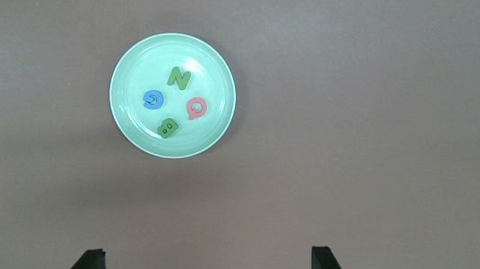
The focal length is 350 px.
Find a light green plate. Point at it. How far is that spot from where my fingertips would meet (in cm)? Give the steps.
Where the fingertips would meet: at (208, 254), depth ≈ 16.4 cm
Light green plate: at (172, 89), depth ≈ 57.1 cm
Forward = object depth - fingertip depth = 57.1 - 16.4 = 40.7 cm
Right of the fingertips ≈ -8.6 cm
Down from the fingertips ≈ -12.0 cm
Total distance = sqrt(forward^2 + right^2 + down^2) = sqrt(40.7^2 + (-8.6)^2 + (-12.0)^2) = 43.3 cm
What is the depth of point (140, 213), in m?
0.605
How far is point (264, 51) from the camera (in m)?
0.569
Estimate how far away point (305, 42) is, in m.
0.568
